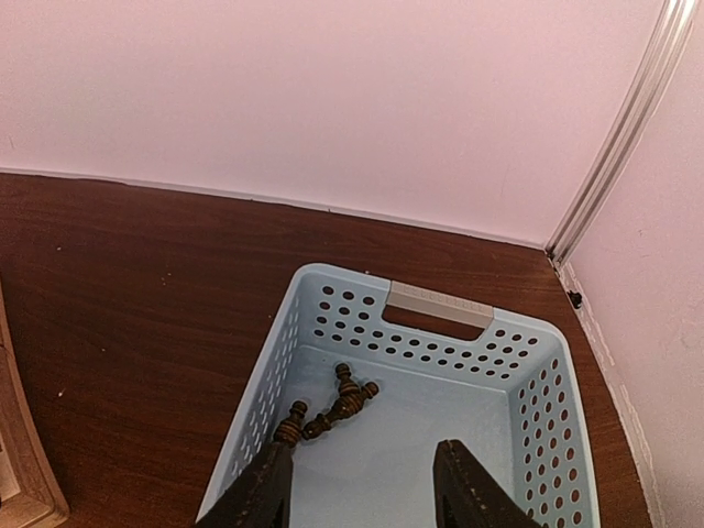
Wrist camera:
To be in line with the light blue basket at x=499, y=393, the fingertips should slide 12.4 cm to the right.
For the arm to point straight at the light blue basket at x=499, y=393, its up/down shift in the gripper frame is 14.0 cm down.
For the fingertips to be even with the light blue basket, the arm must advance 16.6 cm.
